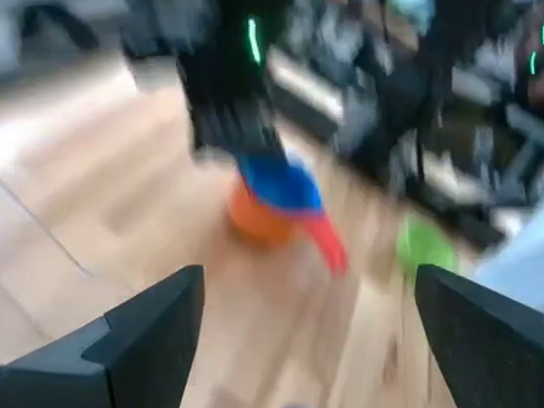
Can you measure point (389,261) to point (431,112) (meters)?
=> 0.199 m
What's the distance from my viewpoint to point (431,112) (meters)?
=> 0.519 m
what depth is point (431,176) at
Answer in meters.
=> 0.686 m
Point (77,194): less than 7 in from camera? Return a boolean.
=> false
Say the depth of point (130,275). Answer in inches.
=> 12.9 in
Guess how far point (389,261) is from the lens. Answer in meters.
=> 0.493 m
